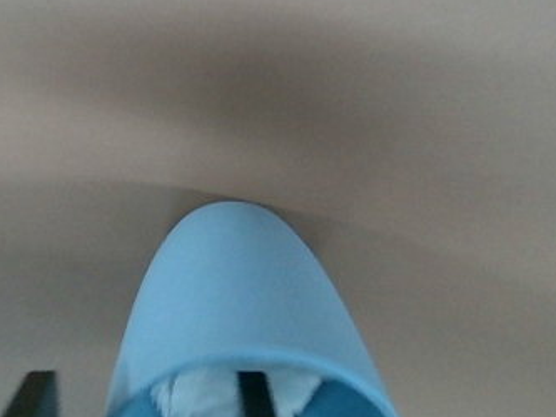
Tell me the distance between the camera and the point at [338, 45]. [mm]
227
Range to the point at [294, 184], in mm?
248
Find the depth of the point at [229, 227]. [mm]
223
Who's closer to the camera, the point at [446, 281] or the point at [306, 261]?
point at [306, 261]
